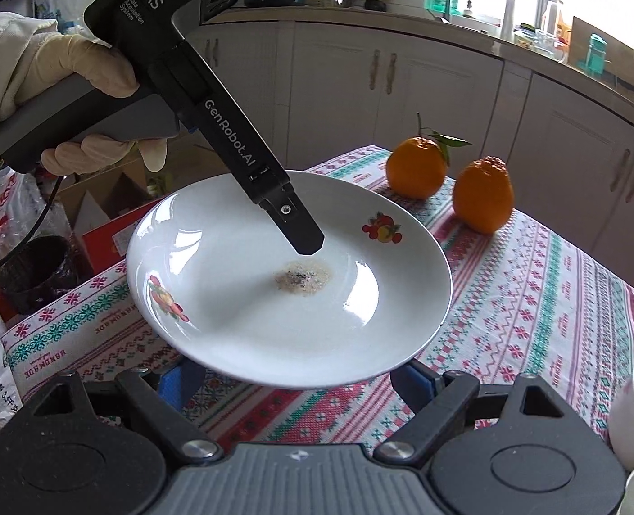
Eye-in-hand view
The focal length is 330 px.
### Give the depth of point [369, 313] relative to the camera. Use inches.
6.5 in

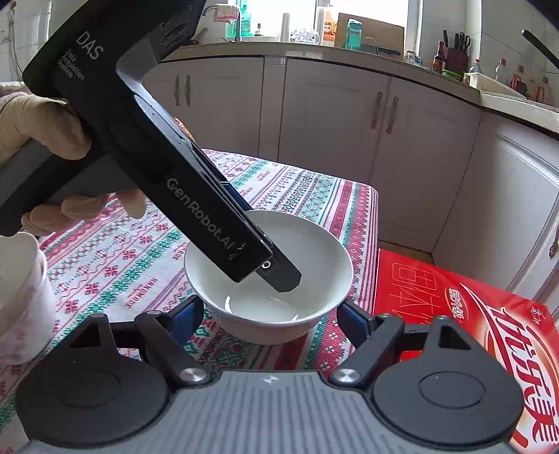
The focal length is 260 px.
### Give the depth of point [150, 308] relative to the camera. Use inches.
7.6 in

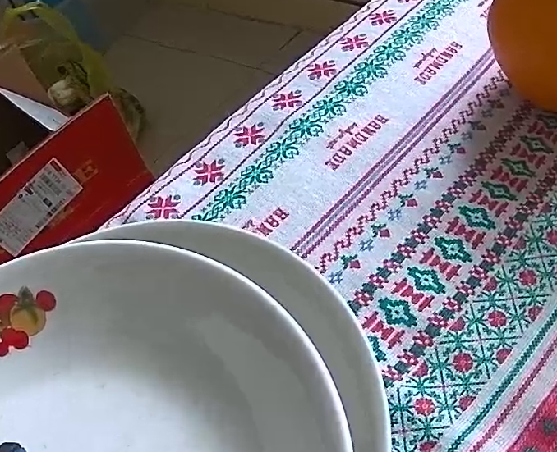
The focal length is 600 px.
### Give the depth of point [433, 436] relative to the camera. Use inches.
7.3 in

